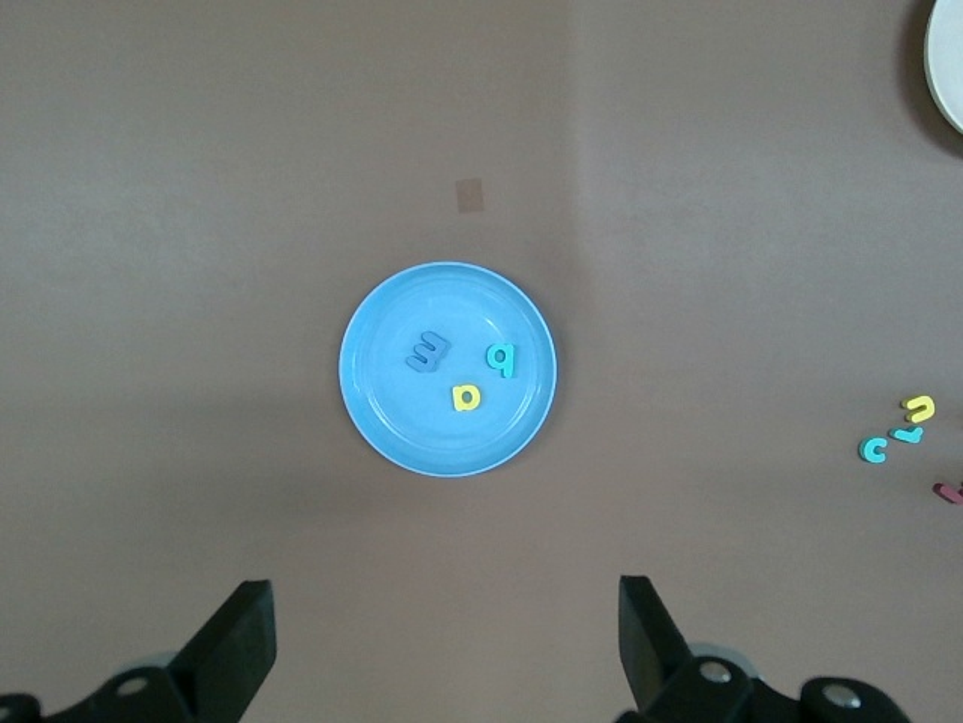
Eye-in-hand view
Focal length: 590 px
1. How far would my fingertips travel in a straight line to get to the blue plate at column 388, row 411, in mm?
398 millimetres
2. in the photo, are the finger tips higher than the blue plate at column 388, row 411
no
